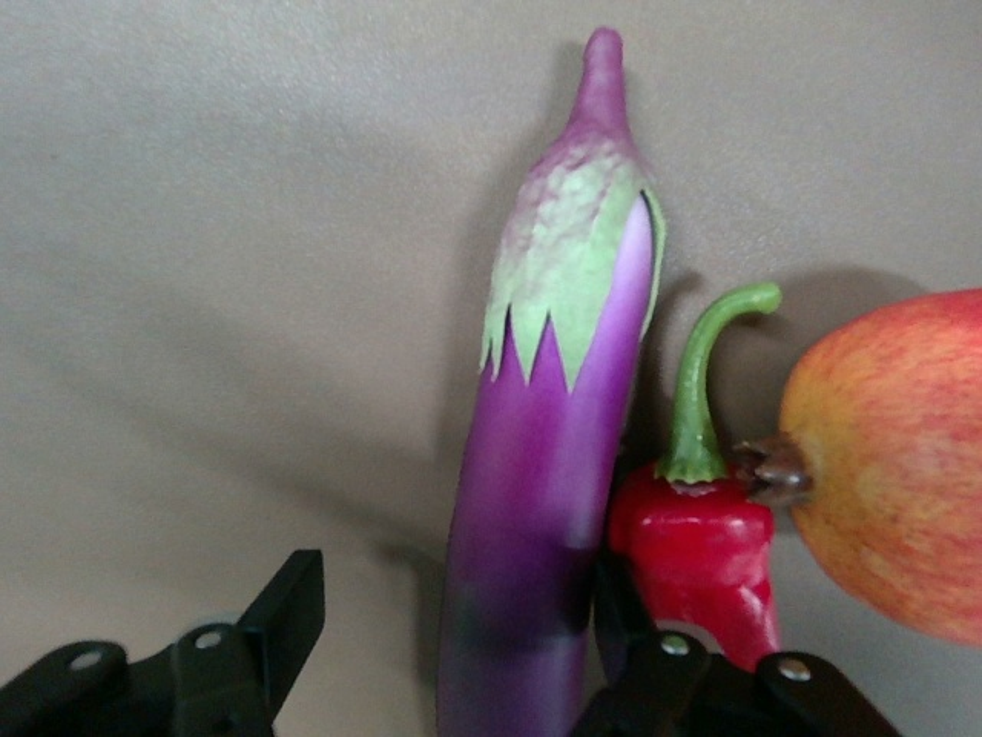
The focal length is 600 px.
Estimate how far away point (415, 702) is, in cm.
18.5
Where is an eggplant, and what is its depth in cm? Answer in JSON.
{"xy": [539, 459], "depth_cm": 12.8}
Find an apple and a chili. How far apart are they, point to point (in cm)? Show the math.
Apple: pixel (898, 459), depth ≈ 10.9 cm
Chili: pixel (700, 539), depth ≈ 13.7 cm
Offset across the image ≈ 3.5 cm
Depth offset = 13.7 − 10.9 = 2.8 cm
Distance = √(offset across the image² + depth offset²) = √(3.5² + 2.8²) = 4.5 cm
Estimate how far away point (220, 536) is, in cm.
17.1
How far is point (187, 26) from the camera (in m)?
0.139
